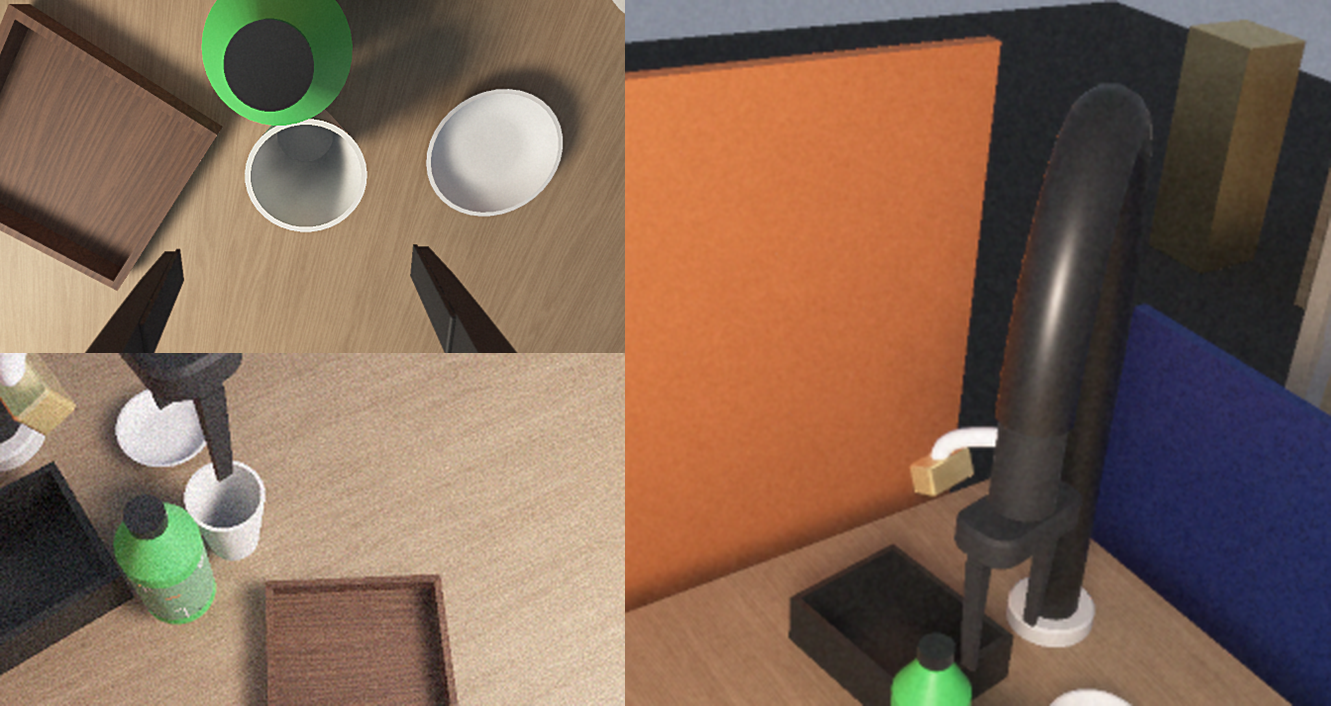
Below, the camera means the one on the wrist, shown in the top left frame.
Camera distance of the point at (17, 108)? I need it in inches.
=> 12
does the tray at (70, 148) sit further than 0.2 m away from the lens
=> Yep.
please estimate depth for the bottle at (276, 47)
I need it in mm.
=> 136
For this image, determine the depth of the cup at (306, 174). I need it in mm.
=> 296
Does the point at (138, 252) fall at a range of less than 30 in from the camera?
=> Yep.
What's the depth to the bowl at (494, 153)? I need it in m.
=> 0.31
